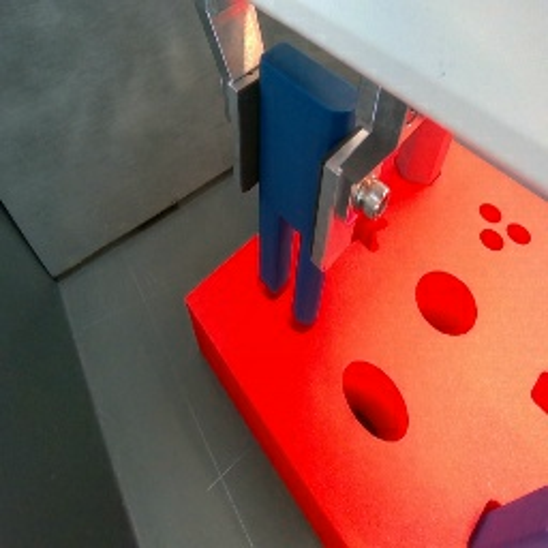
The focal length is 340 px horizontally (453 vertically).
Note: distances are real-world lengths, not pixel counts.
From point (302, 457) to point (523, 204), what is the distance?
0.210 metres

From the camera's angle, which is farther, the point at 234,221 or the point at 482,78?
the point at 234,221

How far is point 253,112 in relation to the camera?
13.2 cm

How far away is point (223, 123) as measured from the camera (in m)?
0.325

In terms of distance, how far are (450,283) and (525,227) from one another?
67mm

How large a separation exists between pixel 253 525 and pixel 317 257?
135 millimetres

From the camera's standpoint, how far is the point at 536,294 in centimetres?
20.3

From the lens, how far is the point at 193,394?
23.1cm

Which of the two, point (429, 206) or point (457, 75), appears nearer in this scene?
point (457, 75)

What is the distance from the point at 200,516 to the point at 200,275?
0.136m

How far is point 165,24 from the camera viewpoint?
0.296 metres

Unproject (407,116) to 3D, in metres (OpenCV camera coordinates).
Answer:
(0.041, -0.035, 0.097)

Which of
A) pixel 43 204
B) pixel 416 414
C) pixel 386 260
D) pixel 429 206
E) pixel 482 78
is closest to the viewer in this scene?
pixel 482 78

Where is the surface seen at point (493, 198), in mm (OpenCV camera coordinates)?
(164, -43, 241)

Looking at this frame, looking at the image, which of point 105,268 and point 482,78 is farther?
point 105,268

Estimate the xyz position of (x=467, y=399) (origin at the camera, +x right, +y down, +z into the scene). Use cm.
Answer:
(10.5, 4.8, 17.4)

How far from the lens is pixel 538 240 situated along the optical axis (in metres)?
0.222

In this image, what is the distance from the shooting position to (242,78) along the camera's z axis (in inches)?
4.96

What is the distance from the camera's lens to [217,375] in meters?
0.233

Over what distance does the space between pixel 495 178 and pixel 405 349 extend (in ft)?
0.469

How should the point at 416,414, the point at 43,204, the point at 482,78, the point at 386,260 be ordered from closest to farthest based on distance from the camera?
the point at 482,78 → the point at 416,414 → the point at 386,260 → the point at 43,204

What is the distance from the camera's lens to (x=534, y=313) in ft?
0.644

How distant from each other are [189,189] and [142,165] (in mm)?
44
